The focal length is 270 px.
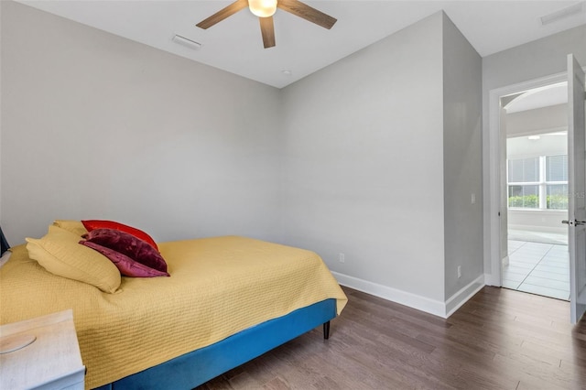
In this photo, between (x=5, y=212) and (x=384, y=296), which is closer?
(x=5, y=212)

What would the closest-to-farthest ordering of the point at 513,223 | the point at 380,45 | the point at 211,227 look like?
the point at 380,45, the point at 211,227, the point at 513,223

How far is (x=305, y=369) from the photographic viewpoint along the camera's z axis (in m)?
1.84

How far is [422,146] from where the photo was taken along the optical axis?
2676mm

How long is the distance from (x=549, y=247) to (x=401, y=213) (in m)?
4.75

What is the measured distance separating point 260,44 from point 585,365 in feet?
12.6

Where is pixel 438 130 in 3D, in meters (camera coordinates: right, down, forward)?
(1.36, -0.60, 2.57)

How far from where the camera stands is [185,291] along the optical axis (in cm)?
148

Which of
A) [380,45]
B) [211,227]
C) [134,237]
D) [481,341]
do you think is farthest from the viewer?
[211,227]

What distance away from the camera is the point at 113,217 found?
281 cm

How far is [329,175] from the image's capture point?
11.8 ft

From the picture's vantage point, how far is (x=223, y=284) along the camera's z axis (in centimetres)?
161

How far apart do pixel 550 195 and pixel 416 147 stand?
740 cm

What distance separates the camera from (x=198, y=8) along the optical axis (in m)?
2.43

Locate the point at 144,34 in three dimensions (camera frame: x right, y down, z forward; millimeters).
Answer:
(-1535, -1657, 2826)

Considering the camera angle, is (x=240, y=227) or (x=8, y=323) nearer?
(x=8, y=323)

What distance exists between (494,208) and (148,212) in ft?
13.3

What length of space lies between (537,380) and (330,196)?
7.99ft

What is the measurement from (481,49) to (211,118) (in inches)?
133

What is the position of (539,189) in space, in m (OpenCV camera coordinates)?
(6.82, -0.14, 7.57)

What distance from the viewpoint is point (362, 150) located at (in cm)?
321

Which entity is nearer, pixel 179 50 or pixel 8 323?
pixel 8 323

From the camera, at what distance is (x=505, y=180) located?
396cm
